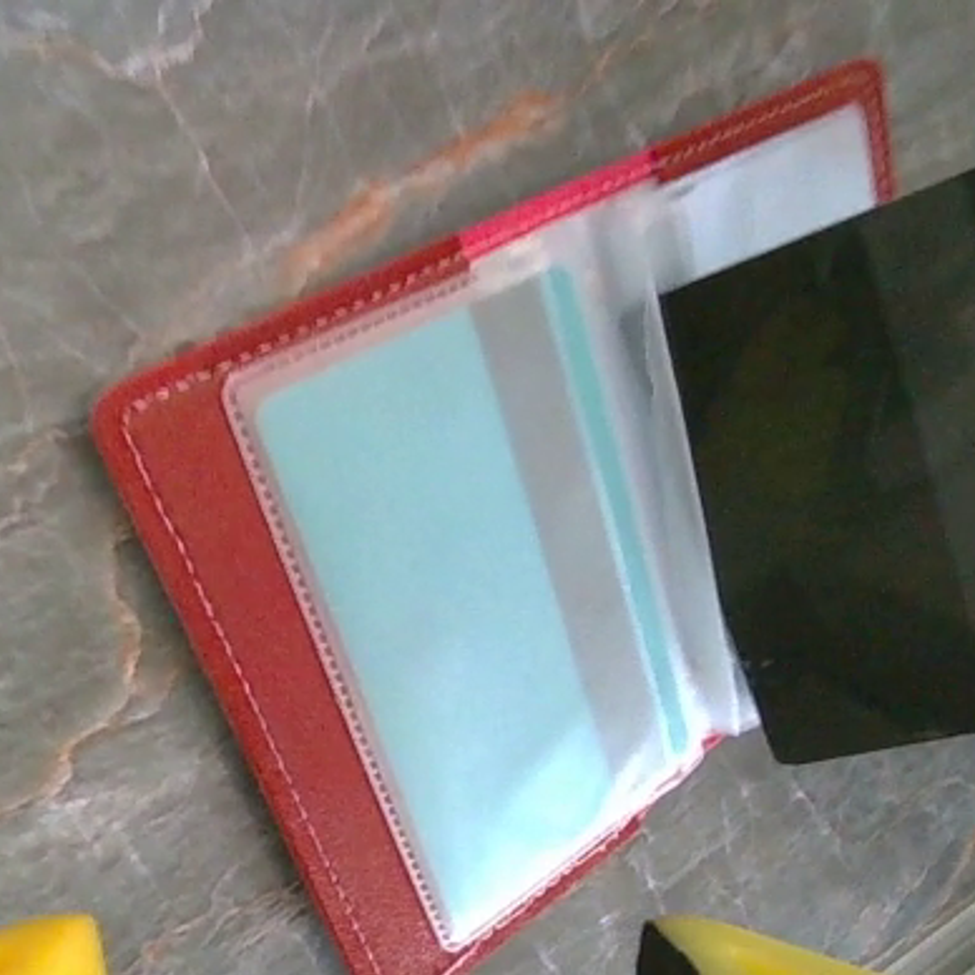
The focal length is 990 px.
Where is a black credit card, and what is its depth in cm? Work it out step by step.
Position in the image: (885, 466)
Edge pixels: (835, 226), (948, 736)
Apparent size = √((948 − 835)² + (736 − 226)²) = 522 px
Physical size ≈ 8.3 cm
Depth = focal length × physical size / apparent size = 990 × 8.3 / 522 = 15.7 cm
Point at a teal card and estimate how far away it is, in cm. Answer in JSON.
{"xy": [420, 579], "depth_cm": 13.9}
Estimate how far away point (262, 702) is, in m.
0.129
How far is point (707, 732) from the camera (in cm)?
17.7
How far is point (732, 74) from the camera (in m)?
0.165
